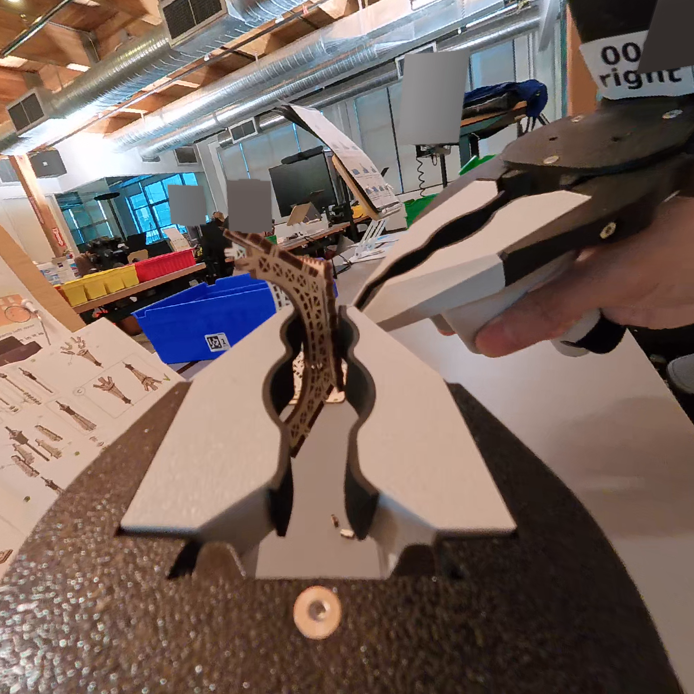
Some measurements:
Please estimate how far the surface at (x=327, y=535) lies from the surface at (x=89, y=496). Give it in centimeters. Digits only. 20.0
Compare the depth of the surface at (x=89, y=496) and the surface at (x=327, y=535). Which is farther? surface at (x=327, y=535)
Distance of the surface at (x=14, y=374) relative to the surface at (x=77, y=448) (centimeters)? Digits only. 9.8
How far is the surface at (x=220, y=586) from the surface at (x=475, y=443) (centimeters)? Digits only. 5.5
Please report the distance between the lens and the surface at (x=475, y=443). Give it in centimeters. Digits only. 8.2
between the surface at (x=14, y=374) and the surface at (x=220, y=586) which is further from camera surface at (x=14, y=374)
